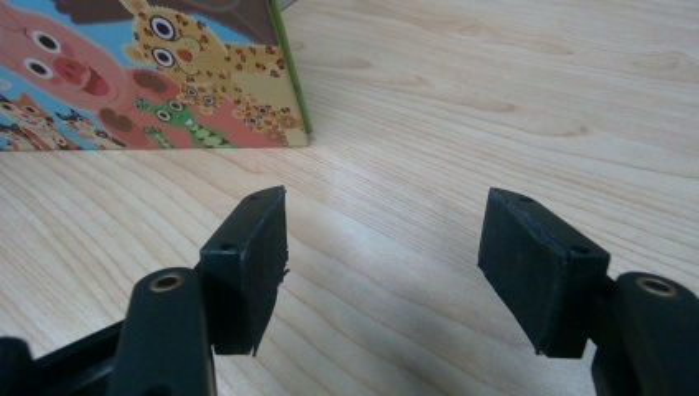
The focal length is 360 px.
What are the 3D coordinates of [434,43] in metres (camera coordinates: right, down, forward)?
(0.051, -0.092, 0.214)

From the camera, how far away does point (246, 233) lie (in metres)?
0.073

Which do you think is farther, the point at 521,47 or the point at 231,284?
the point at 521,47

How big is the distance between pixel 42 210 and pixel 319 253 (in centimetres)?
13.8

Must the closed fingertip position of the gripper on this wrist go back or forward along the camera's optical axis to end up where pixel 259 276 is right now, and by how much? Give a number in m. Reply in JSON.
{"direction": "back", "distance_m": 0.036}

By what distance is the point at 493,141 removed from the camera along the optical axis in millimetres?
165

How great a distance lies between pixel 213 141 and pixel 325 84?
0.227 ft

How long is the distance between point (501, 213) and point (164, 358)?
0.078m

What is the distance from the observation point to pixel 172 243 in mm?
151

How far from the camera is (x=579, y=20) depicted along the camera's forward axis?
0.694 feet

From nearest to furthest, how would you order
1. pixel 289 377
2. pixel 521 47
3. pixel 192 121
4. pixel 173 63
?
pixel 289 377 → pixel 173 63 → pixel 192 121 → pixel 521 47

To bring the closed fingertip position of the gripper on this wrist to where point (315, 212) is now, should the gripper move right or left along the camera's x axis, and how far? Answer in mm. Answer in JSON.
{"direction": "left", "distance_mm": 23}

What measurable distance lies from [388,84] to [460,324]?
0.426ft

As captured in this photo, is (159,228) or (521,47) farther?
(521,47)

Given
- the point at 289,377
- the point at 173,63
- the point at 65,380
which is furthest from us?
the point at 173,63

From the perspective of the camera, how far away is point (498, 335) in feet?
0.382

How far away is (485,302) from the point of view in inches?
4.84

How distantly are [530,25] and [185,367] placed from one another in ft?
0.808

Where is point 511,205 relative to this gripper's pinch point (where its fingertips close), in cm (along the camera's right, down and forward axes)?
(3.1, -0.5, -2.6)

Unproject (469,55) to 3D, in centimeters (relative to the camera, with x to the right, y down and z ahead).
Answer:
(6.8, -8.1, 20.3)

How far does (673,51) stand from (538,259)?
0.631ft

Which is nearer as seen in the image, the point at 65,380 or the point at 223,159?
the point at 65,380

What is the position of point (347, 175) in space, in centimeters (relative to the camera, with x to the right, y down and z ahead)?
(-0.1, -1.0, 16.2)

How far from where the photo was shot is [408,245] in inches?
5.48

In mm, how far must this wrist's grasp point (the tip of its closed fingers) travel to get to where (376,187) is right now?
46

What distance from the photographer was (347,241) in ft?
0.468

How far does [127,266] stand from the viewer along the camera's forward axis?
147 millimetres
